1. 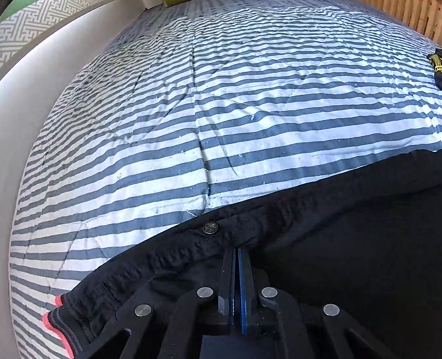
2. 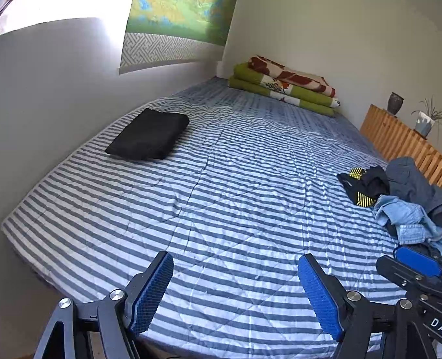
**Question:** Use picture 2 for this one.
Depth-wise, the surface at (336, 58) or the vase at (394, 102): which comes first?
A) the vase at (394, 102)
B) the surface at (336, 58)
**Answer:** A)

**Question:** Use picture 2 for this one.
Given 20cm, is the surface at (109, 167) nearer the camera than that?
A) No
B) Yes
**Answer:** A)

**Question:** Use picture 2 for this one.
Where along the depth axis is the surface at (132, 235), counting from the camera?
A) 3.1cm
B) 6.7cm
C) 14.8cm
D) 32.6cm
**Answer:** D)

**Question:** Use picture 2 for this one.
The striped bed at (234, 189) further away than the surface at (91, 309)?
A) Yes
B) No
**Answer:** A)

